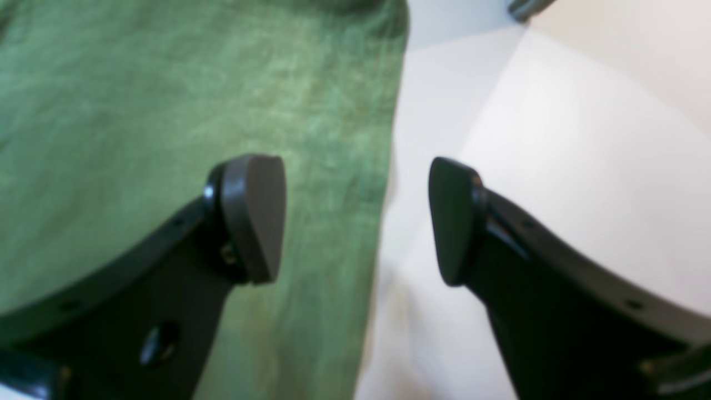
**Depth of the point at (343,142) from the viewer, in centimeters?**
Approx. 20.5 cm

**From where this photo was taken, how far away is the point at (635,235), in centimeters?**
Approx. 27.3 cm

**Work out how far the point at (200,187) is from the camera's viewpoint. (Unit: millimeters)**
Approx. 178 mm

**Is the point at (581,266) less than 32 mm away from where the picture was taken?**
No

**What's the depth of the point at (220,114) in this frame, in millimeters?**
Approx. 186 mm

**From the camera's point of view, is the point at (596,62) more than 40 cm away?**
No

